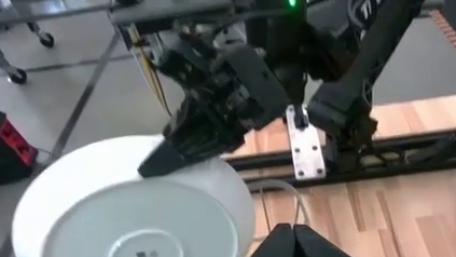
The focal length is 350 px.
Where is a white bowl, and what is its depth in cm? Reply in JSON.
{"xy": [132, 243], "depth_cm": 30.5}
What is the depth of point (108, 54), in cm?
278.8
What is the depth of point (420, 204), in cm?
52.7
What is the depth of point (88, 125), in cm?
221.7
